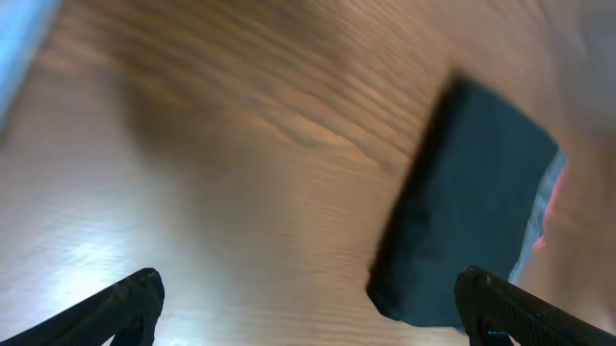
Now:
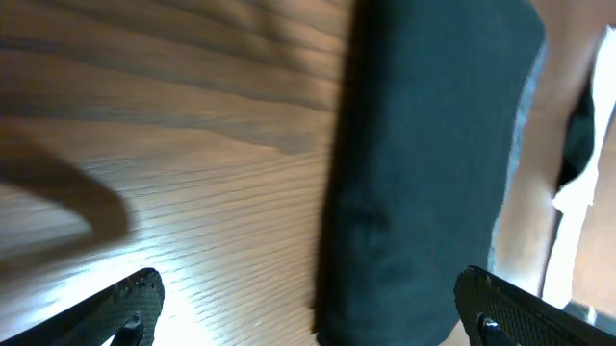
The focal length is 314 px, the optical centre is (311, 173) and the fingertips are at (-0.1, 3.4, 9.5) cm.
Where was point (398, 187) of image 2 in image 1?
[439, 206]
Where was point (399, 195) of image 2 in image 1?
[439, 209]
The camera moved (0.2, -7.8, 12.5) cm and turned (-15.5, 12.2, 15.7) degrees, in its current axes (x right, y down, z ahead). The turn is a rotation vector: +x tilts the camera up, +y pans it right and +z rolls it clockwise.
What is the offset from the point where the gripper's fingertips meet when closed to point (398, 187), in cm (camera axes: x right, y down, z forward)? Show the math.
Match in image 1: (439, 206)
Lens distortion: small
With the camera's turn undone = (439, 206) rotated by (15.5, -12.2, -15.7) degrees = (361, 96)
Disparity in y = 96 - 187 = -91 px
Pixels from centre = 96 - 173 = -77 px
Depth = (focal length × move down - pixels from centre × move ahead) / disparity = (314 × (-7.8) - (-77) × 12.5) / (-91) = (-2449.2 - (-962.5)) / (-91) = -1486.7 / (-91) = 16.3 cm
Right of the camera = (x - centre x) × depth / focal length = (398 - 311) × 16.3 / 314 = 4.5 cm
Down from the camera = (y - centre y) × depth / focal length = (187 - 173) × 16.3 / 314 = 0.7 cm
From the fingertips = (right, down, depth) - fingertips = (4.5, 0.7, 16.3) - (-0.1, 3.4, 9.5) = (4.6, -2.7, 6.8) cm
Between the fingers? no
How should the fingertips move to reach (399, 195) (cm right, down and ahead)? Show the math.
Match in image 1: (439, 209)
Lens distortion: small
With the camera's turn undone = (439, 209) rotated by (15.5, -12.2, -15.7) degrees = (362, 99)
Disparity in y = 99 - 195 = -96 px
Pixels from centre = 99 - 173 = -74 px
Depth = (focal length × move down - pixels from centre × move ahead) / disparity = (314 × (-7.8) - (-74) × 12.5) / (-96) = (-2449.2 - (-925)) / (-96) = -1524.2 / (-96) = 15.9 cm
Right of the camera = (x - centre x) × depth / focal length = (399 - 311) × 15.9 / 314 = 4.5 cm
Down from the camera = (y - centre y) × depth / focal length = (195 - 173) × 15.9 / 314 = 1.1 cm
From the fingertips = (right, down, depth) - fingertips = (4.5, 1.1, 15.9) - (-0.1, 3.4, 9.5) = (4.6, -2.3, 6.4) cm
Between the fingers? no
